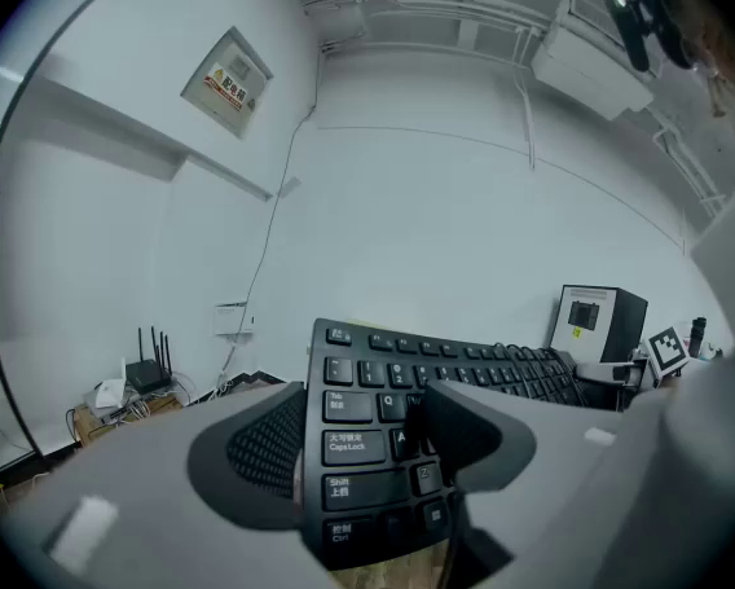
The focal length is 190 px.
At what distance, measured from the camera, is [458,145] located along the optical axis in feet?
1.29

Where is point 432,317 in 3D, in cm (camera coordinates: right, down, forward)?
(20.0, 7.2, 58.0)

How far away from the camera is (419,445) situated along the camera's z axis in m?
0.08

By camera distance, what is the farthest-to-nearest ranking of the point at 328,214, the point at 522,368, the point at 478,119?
1. the point at 328,214
2. the point at 478,119
3. the point at 522,368

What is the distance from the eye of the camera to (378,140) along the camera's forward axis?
1.541 feet

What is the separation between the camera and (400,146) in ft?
1.49

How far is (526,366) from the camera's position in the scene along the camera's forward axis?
12.9cm

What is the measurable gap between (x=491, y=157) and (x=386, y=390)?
22.00 inches

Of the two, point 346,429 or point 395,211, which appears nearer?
point 346,429

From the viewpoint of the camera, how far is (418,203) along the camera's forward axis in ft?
1.61

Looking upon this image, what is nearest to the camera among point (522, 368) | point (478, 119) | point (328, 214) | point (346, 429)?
point (346, 429)

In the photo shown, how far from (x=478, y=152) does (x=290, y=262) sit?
69.5cm

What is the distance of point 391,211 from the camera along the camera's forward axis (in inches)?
20.91

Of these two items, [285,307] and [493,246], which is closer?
[493,246]

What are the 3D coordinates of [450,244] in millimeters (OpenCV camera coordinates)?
(225, -136, 492)

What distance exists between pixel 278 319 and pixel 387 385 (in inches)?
24.92

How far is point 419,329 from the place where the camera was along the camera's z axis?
1.975 ft

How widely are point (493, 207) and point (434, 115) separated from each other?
0.29 meters

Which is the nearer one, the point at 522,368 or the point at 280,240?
the point at 522,368

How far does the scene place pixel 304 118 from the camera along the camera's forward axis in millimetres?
522

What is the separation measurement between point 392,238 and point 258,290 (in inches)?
19.12

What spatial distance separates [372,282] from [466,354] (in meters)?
0.51

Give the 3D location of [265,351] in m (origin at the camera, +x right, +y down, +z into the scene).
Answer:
(-0.361, 0.205, 0.640)
